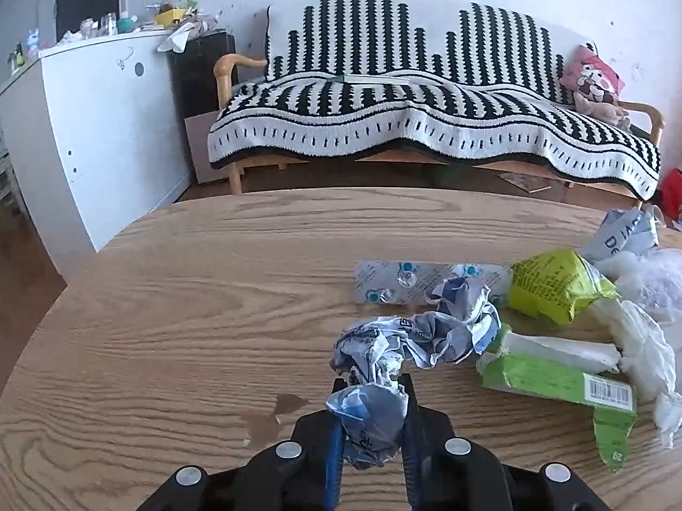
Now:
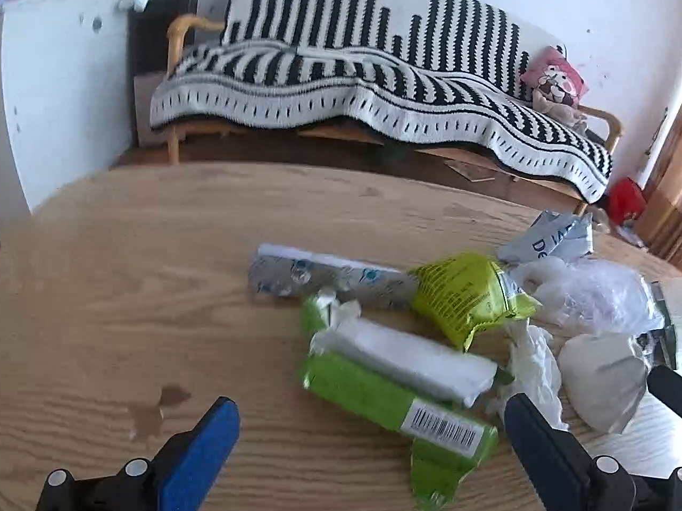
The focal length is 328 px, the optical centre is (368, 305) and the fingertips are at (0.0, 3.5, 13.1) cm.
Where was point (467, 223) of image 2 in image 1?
[541, 229]
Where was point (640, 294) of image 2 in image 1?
out of view
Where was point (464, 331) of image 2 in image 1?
[566, 304]
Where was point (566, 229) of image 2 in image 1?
[633, 224]
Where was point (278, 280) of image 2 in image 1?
[386, 286]
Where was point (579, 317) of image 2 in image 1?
[654, 306]
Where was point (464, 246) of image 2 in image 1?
[544, 248]
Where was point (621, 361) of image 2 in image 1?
out of view
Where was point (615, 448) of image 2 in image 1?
out of view
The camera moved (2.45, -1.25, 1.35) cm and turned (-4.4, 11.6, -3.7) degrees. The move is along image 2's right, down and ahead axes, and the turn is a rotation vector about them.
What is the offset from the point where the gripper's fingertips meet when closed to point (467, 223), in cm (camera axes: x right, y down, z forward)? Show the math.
In image 1: (541, 229)
Lens distortion: too large to triangulate
Depth: about 33.2 cm
Right of the camera: about 10.6 cm
Down from the camera: about -8.8 cm
Offset = (right, down, depth) - fingertips = (10.6, -8.8, 33.2) - (0.0, 3.5, 13.1) = (10.6, -12.3, 20.1) cm
Between the fingers? no
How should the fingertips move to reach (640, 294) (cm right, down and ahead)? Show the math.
In image 1: out of view, so can't triangulate
Depth: about 21.5 cm
Right of the camera: about 24.0 cm
Down from the camera: about -1.0 cm
Offset = (right, down, depth) - fingertips = (24.0, -1.0, 21.5) - (0.0, 3.5, 13.1) = (24.0, -4.5, 8.4) cm
Between the fingers? no
